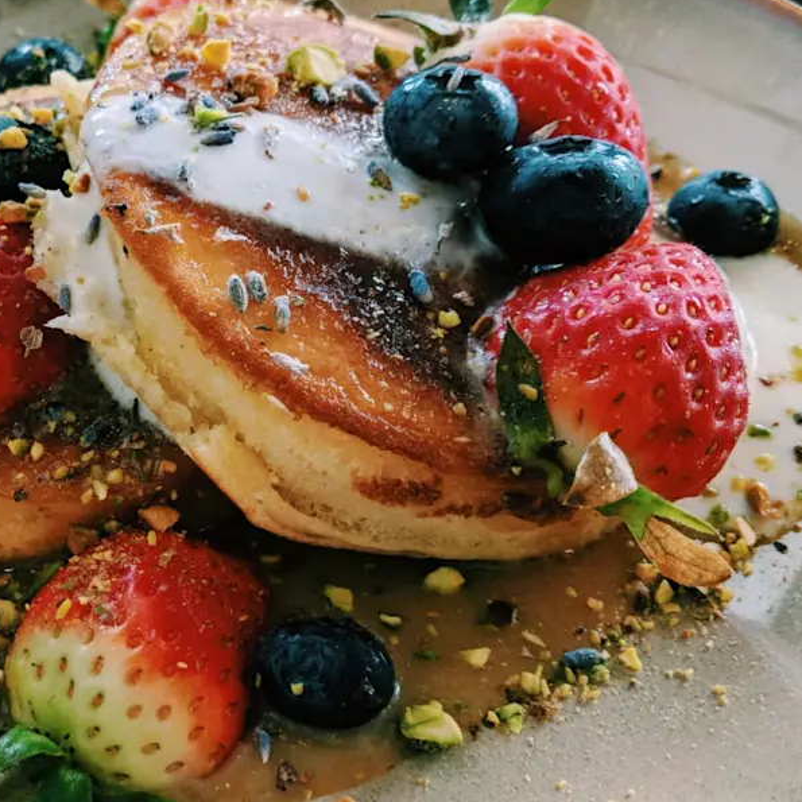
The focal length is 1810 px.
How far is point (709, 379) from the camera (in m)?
0.215
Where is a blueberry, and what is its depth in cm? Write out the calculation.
Position in the image: (565, 200)
Edge pixels: (483, 214), (650, 183)
Apparent span = sqrt((650 - 483)**2 + (214 - 183)**2) = 170 px
True span ~ 2.1 cm
Distance = focal length * true span / apparent span = 1810 * 2.1 / 170 = 22.4 cm
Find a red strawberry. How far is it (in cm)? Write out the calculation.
Position in the image: (139, 658)
Edge pixels: (65, 744), (229, 558)
Apparent span = sqrt((229 - 65)**2 + (744 - 558)**2) = 248 px
True span ~ 3.0 cm
Distance = focal length * true span / apparent span = 1810 * 3.0 / 248 = 21.9 cm
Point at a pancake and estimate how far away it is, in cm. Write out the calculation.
Position in the image: (291, 289)
Edge pixels: (132, 38), (465, 553)
Apparent span = sqrt((465 - 132)**2 + (553 - 38)**2) = 613 px
True span ~ 7.9 cm
Distance = focal length * true span / apparent span = 1810 * 7.9 / 613 = 23.3 cm
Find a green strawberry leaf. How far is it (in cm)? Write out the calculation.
Position in the image: (526, 410)
Edge pixels: (506, 326), (551, 496)
Apparent span = sqrt((551 - 506)**2 + (496 - 326)**2) = 176 px
True span ~ 2.1 cm
Distance = focal length * true span / apparent span = 1810 * 2.1 / 176 = 21.6 cm
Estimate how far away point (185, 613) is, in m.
0.218
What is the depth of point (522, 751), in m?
0.217
